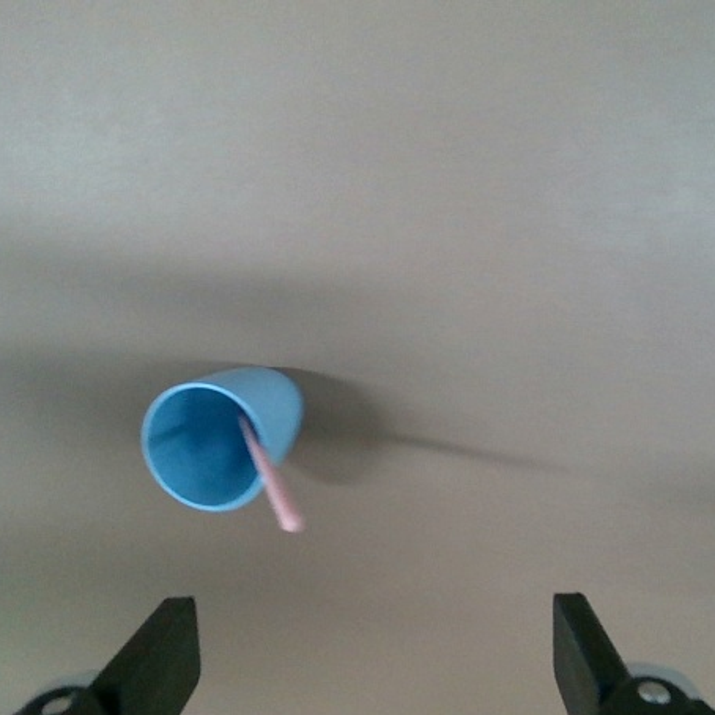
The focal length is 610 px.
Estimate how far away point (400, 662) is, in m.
0.49
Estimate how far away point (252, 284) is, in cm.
43.6
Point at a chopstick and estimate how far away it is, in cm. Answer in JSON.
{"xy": [270, 476], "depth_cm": 34.0}
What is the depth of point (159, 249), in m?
0.44
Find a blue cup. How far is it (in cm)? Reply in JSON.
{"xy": [216, 437], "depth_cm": 43.4}
